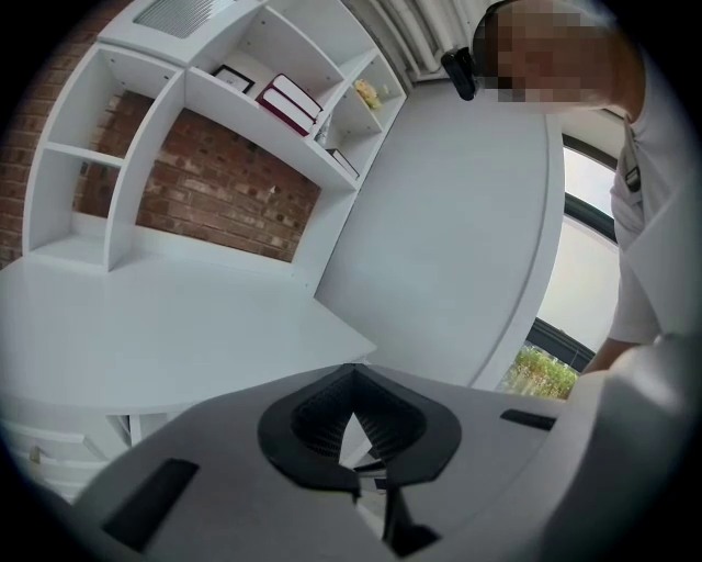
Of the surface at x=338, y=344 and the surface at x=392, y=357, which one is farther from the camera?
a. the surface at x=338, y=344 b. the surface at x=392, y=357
b. the surface at x=392, y=357
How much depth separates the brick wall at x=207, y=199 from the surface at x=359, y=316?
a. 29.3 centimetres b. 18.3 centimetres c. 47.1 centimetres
c. 47.1 centimetres
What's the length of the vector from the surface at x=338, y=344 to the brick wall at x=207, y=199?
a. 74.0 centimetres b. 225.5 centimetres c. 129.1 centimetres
a. 74.0 centimetres
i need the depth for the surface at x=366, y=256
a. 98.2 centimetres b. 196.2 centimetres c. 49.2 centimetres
a. 98.2 centimetres
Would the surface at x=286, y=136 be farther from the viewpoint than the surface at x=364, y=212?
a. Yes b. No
b. No
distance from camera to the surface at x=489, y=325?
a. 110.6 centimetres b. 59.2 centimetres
b. 59.2 centimetres
